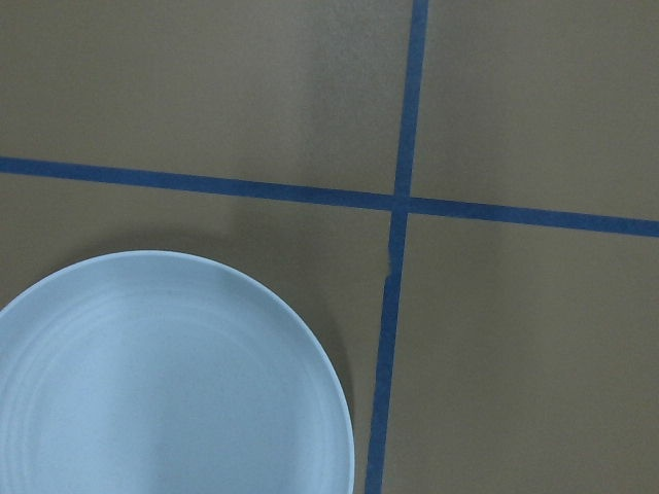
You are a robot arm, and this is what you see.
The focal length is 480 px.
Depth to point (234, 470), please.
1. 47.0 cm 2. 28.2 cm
2.
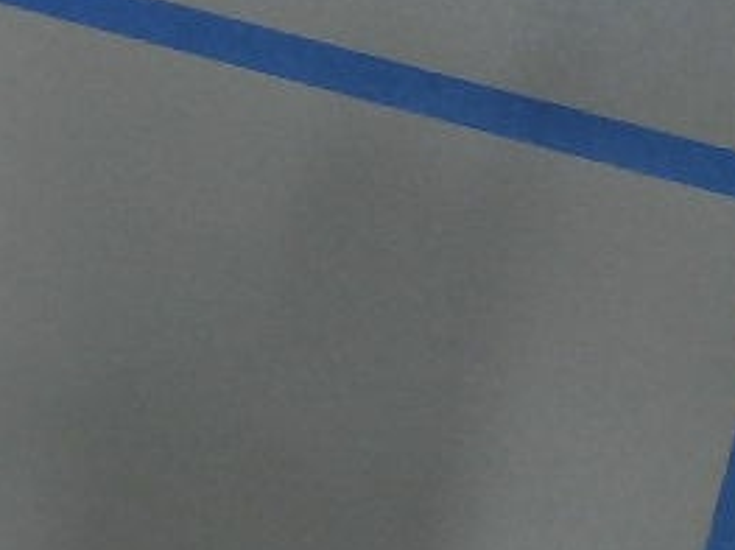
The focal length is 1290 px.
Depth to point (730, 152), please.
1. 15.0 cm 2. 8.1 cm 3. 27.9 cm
3.
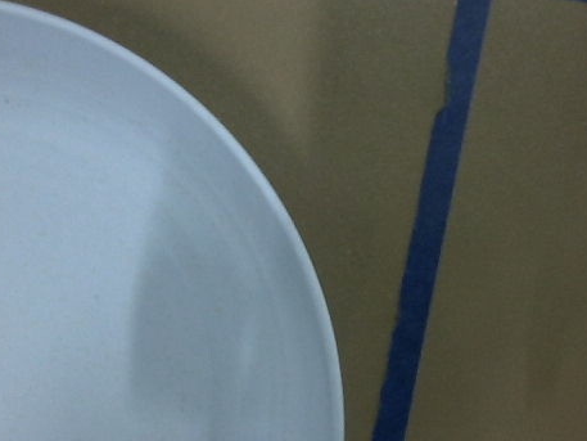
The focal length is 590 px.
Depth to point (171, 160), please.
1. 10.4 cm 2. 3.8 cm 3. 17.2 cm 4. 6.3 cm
3.
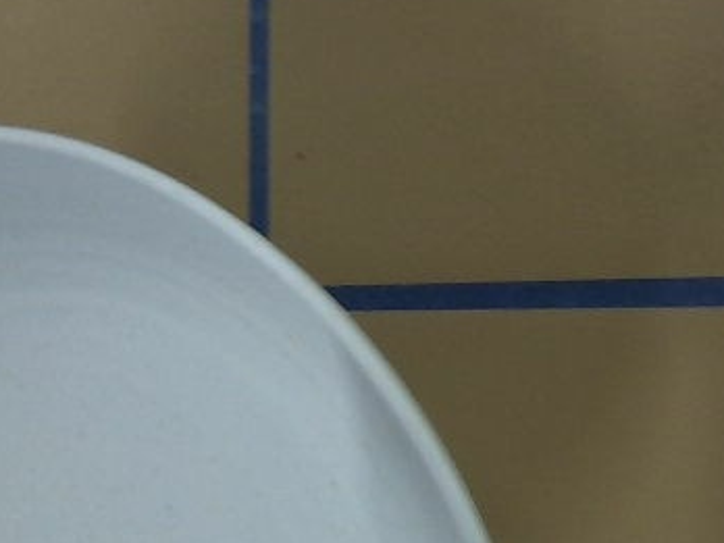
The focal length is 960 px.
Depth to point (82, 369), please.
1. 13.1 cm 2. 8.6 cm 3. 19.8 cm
3.
